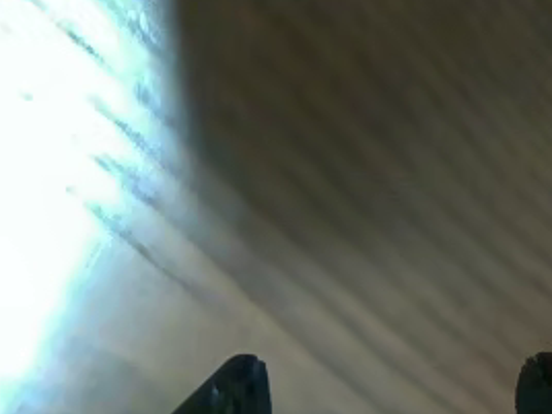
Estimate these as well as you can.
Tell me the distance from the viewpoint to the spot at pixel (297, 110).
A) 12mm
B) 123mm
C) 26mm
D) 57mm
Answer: B
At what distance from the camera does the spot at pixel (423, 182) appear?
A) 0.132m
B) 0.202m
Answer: A
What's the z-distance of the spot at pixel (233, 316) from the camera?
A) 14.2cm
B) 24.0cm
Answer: A
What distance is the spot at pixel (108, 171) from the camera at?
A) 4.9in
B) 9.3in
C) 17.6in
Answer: A
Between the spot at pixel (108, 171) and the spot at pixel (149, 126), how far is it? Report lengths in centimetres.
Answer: 1.1cm.
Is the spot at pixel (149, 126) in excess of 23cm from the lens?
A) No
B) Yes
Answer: A
